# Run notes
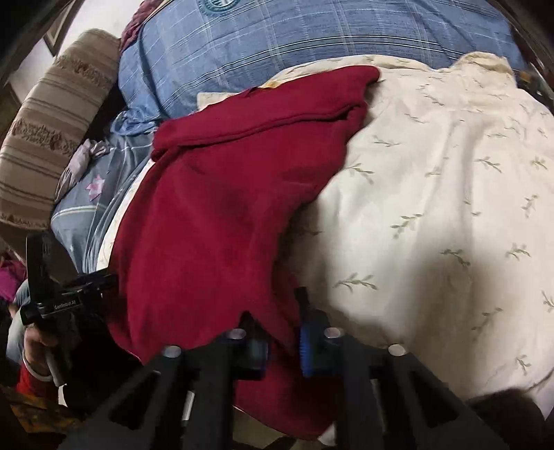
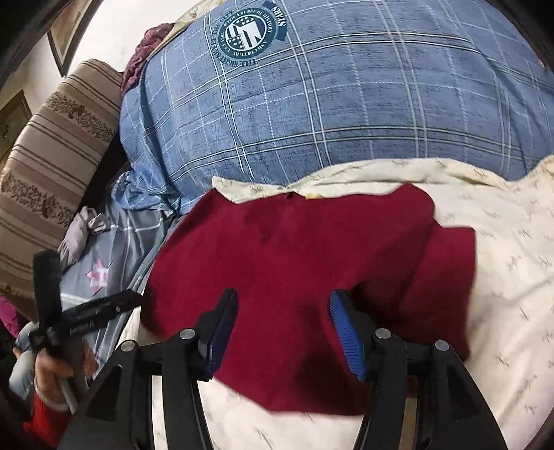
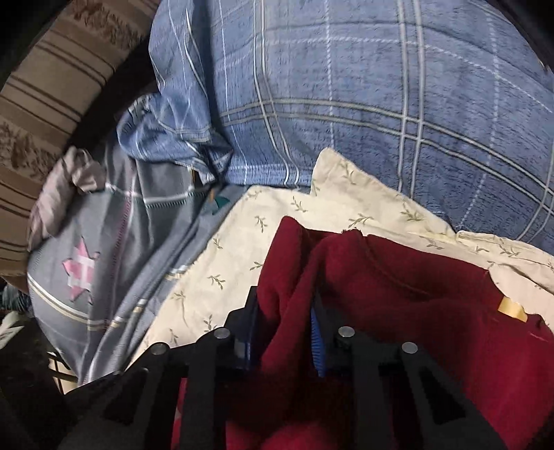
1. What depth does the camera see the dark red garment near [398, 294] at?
11.7 cm
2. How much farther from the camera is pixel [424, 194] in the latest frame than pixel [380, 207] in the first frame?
3.8 cm
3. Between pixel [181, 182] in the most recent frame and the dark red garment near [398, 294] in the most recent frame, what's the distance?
30.3 cm
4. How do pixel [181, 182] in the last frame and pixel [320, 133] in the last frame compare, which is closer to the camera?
pixel [320, 133] in the last frame
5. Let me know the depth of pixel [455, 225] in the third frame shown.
15.4 cm
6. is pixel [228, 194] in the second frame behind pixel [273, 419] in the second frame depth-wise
yes
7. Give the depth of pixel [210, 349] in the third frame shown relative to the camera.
6.6 cm
